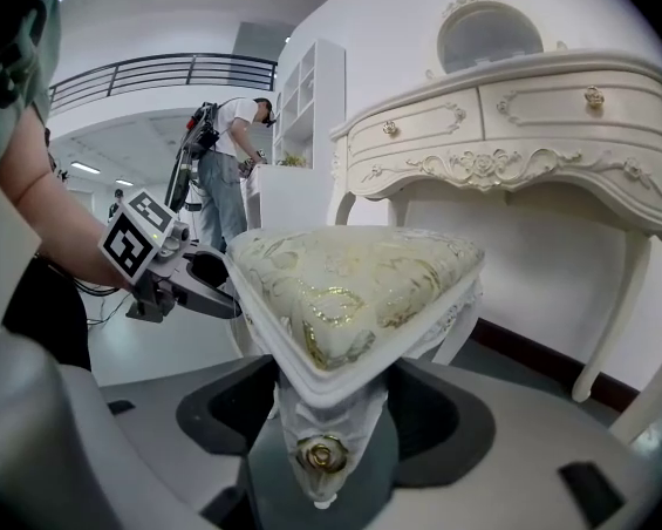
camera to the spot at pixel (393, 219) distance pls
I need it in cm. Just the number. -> 81.5
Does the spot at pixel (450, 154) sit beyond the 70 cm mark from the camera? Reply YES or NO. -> NO
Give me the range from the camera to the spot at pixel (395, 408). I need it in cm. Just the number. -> 7.1
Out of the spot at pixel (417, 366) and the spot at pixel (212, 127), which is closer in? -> spot at pixel (417, 366)
